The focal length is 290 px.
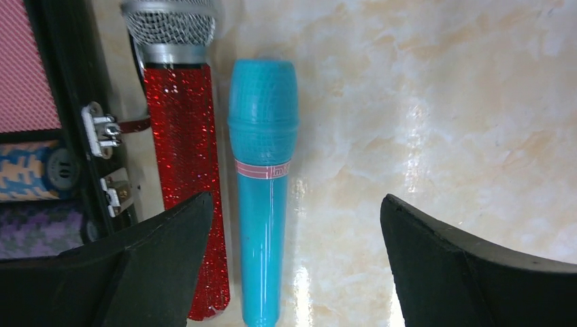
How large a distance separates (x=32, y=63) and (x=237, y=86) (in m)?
0.13

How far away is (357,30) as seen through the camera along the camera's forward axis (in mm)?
193

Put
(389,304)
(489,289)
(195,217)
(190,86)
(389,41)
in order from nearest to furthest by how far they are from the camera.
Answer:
(489,289) < (195,217) < (190,86) < (389,41) < (389,304)

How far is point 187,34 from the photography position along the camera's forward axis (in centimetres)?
15.7

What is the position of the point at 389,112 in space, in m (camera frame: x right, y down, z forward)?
(0.069, -0.037, 0.209)

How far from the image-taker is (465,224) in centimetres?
23.5

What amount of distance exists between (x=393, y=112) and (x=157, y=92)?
0.508 ft

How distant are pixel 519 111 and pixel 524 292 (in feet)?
0.67

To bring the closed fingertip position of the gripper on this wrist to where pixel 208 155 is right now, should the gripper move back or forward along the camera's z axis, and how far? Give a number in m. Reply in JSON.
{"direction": "forward", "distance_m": 0.043}

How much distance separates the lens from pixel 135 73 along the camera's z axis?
20.2 centimetres

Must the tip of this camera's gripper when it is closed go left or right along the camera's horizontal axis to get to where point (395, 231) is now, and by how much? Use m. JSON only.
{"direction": "right", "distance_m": 0.043}

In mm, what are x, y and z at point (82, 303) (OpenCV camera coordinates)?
(-43, 29, 60)

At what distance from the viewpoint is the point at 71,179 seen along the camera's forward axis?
0.20m

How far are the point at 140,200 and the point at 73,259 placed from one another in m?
0.18

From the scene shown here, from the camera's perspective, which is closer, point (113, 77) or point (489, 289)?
point (489, 289)

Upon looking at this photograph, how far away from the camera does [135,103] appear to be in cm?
20.8

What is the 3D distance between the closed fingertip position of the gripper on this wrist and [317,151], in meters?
0.08

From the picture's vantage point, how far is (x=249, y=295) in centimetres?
22.4

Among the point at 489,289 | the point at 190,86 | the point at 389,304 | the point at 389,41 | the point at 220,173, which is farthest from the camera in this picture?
the point at 389,304

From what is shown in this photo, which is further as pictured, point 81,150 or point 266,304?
point 266,304

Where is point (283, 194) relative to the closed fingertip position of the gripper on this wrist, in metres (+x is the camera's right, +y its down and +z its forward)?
(-0.007, 0.002, 0.050)

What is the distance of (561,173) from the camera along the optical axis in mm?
221

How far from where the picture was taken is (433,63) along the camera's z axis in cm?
19.9

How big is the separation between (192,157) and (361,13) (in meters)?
0.14

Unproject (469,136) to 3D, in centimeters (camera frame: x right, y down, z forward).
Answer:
(12.9, -2.0, 21.3)

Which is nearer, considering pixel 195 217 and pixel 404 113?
pixel 195 217

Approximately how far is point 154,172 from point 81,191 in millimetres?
50
